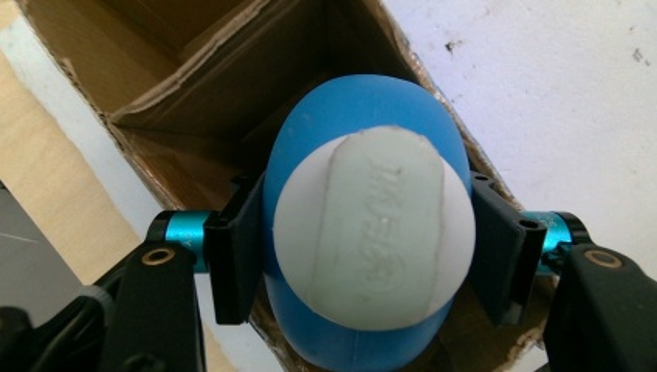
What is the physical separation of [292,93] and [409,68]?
0.15 meters

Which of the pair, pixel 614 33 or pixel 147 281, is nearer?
pixel 147 281

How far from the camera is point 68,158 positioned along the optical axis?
30.8 centimetres

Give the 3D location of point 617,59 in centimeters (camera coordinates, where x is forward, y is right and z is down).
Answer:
(26.2, 22.7, -9.9)

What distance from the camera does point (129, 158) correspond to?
0.11m

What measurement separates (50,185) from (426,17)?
367 millimetres

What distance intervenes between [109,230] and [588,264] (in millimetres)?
356

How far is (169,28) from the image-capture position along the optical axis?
0.792 ft

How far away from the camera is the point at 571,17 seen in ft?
0.86

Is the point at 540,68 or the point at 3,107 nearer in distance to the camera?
the point at 540,68

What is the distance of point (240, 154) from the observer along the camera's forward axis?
244mm

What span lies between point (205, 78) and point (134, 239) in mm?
247

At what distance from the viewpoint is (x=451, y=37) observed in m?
0.27

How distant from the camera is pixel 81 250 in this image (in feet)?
1.04

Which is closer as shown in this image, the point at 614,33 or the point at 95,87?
the point at 95,87

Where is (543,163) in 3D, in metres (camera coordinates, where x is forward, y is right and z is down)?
(0.269, 0.172, -0.018)

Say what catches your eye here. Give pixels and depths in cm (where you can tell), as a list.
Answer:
- white flip cap (375, 236)
- brown cardboard divider (186, 86): 11.6 cm
- blue detergent bottle (364, 117)

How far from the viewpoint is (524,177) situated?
27.0 centimetres
